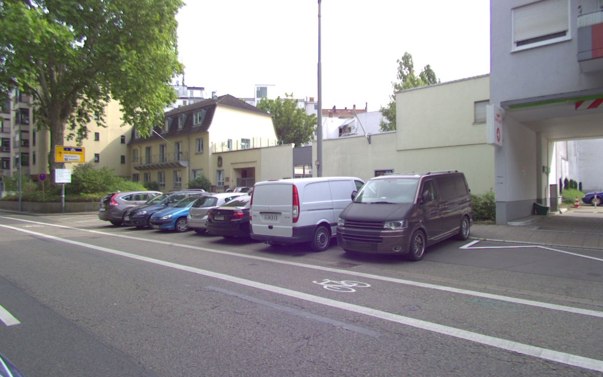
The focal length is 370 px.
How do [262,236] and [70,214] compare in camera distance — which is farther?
[70,214]

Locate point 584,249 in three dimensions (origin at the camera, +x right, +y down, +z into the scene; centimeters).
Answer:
(639, 134, 843)

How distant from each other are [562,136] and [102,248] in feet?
66.9

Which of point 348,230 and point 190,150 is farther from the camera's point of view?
point 190,150

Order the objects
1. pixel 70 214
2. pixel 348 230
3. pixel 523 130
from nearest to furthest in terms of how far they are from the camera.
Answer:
1. pixel 348 230
2. pixel 523 130
3. pixel 70 214

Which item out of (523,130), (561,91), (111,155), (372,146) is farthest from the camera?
(111,155)

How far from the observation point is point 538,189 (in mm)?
16634

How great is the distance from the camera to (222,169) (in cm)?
3809

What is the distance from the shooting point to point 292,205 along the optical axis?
29.5 feet

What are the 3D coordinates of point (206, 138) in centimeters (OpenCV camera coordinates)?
(-999, -511, 3920)

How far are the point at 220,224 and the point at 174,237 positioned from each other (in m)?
2.75

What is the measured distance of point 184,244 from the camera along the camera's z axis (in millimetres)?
11293

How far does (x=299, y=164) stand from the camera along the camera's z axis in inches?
1233

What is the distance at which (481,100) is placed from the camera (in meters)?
21.7

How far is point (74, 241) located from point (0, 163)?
53.8 meters

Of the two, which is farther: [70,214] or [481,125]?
[70,214]

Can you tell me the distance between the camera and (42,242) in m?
11.8

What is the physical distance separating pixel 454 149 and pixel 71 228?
69.2 feet

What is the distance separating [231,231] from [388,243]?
4922 millimetres

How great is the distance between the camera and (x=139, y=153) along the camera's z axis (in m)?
49.1

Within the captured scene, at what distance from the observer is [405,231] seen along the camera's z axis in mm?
7727

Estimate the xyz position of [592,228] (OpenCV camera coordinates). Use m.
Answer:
(8.41, 1.13, 10.77)

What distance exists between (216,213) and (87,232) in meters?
7.50
